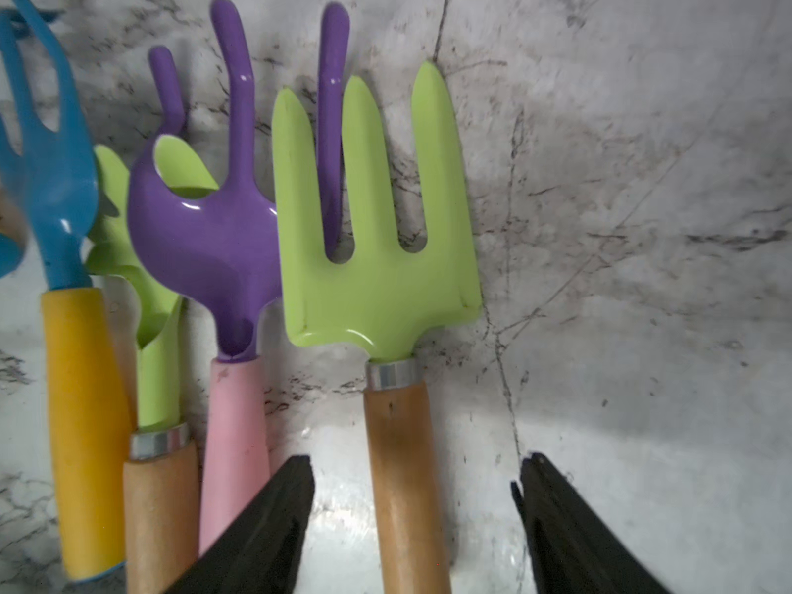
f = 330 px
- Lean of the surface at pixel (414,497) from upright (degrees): 76°
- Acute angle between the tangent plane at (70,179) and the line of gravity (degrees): 79°
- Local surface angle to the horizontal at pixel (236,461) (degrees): 23°
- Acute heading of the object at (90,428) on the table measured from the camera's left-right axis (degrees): 83°
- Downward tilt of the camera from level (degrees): 79°
